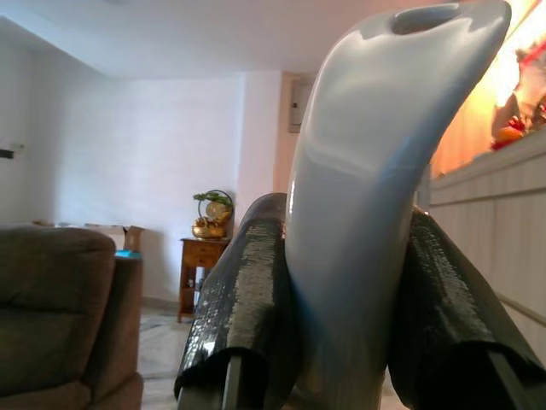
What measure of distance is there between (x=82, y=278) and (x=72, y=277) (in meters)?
0.021

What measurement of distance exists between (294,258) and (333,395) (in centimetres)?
2.9

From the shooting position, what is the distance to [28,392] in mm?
809

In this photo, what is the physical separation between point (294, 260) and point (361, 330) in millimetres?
17

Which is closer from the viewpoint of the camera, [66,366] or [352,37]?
[352,37]

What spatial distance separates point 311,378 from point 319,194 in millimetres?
36

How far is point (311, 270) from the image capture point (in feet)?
0.197

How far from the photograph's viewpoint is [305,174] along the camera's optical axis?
61 mm

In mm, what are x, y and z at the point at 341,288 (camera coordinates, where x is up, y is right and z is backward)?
(-15, 11, -58)

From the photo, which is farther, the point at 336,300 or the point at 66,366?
the point at 66,366

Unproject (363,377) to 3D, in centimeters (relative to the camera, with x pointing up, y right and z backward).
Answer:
(-3.3, 1.7, -6.5)

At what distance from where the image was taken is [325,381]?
66mm

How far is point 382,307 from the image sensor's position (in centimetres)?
6.1

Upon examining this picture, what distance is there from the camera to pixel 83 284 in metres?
0.876

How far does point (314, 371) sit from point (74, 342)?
0.990 metres

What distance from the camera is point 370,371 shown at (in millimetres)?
64

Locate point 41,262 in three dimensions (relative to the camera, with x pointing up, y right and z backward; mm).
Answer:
(-157, -581, -857)

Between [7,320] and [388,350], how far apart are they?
1054mm

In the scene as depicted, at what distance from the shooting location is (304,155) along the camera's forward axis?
0.062 m

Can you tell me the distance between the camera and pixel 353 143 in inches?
2.33
